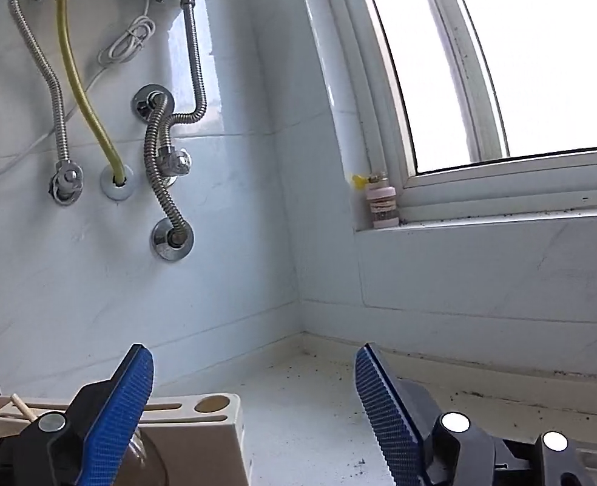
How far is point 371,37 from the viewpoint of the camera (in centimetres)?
54.1

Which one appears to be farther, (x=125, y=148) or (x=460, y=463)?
(x=125, y=148)

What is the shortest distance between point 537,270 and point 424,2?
1.423 ft

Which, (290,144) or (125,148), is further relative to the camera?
(290,144)

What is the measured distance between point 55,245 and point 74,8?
0.367m

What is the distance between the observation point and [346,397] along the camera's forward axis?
1.568 feet

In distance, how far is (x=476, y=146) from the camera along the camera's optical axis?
1.610 feet

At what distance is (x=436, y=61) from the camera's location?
1.649 feet

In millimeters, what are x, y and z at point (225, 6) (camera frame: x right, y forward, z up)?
(-122, 592, 447)

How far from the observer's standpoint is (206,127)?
56.4 centimetres

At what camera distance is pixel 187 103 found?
0.540 meters

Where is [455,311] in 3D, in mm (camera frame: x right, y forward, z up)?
(205, 446, -86)

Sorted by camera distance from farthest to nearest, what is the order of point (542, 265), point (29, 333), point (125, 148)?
1. point (125, 148)
2. point (29, 333)
3. point (542, 265)

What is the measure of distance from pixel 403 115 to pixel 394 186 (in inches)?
4.56

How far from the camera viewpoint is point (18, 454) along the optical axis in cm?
5.2

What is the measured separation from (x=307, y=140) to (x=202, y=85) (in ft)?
0.624

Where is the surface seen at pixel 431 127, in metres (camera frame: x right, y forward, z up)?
(0.210, 0.536, 0.178)

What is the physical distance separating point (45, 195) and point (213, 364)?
14.12 inches

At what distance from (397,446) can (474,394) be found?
0.416 metres

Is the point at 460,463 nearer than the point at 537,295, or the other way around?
the point at 460,463

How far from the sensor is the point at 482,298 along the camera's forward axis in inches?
16.34

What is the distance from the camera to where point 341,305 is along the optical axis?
0.598 meters

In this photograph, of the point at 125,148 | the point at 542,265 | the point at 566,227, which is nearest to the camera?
the point at 566,227
